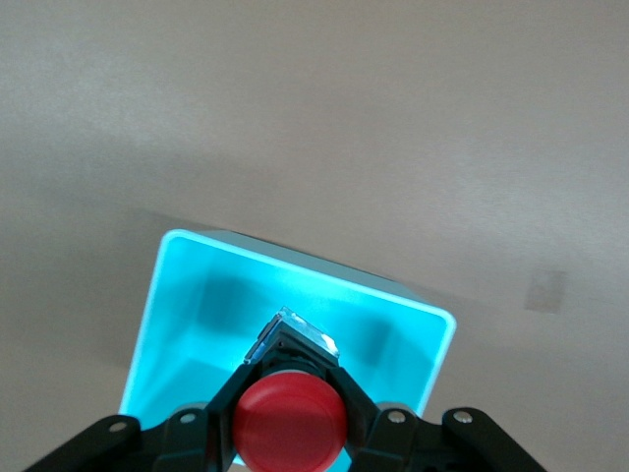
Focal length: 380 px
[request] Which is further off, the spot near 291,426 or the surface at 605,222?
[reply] the surface at 605,222
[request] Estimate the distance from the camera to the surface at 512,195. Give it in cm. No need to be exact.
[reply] 24 centimeters
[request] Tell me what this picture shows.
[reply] A black gripper with a round red part is holding a clear, shiny item over an open cyan bin on a plain greyish-beige surface.
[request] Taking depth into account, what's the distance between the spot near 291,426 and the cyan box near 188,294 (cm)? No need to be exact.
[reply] 13 centimeters
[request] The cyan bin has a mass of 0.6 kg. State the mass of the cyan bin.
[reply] The cyan bin has a mass of 0.6 kg.
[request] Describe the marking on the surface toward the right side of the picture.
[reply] There is a faint, slightly darker four-sided patch on the surface.
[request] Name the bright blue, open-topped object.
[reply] A plastic bin
